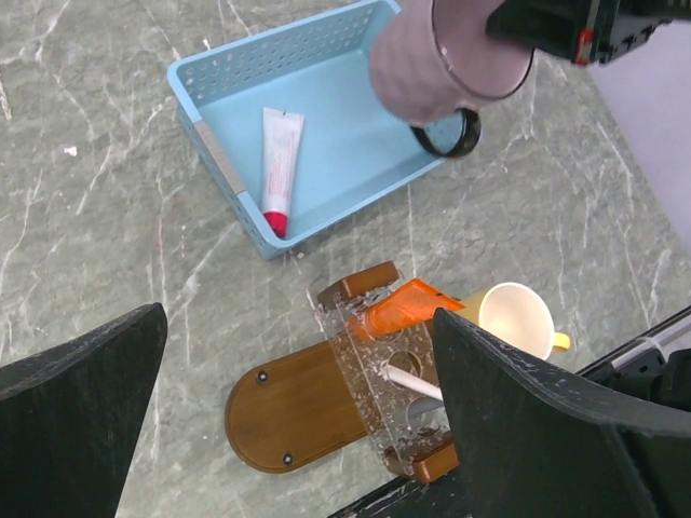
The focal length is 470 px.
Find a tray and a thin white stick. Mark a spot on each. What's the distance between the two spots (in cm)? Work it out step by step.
Tray: pixel (293, 69), depth ≈ 57.3 cm
Thin white stick: pixel (395, 375), depth ≈ 42.2 cm
Gap in the image plane ≈ 35.4 cm
Depth gap = 57.3 - 42.2 = 15.1 cm
Total distance = √(gap in the image plane² + depth gap²) = √(35.4² + 15.1²) = 38.5 cm
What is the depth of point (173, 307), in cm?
46.2
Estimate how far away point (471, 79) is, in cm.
29.9
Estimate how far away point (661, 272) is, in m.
0.683
